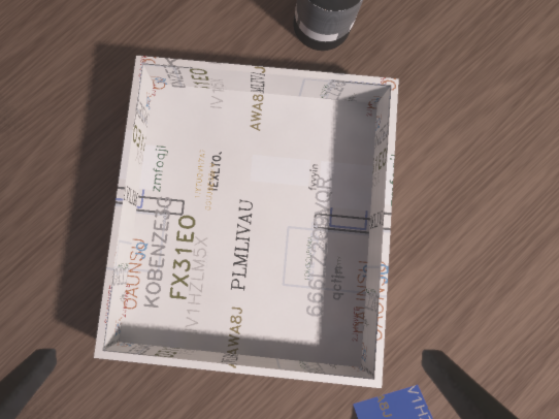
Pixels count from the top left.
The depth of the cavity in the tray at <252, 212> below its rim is 1.4 inches.
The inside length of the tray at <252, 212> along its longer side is 7.3 inches.
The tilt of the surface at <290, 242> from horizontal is 0°.
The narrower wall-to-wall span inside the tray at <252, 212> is 6.5 inches.
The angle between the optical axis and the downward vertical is 8°.
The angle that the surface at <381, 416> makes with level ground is 28°.
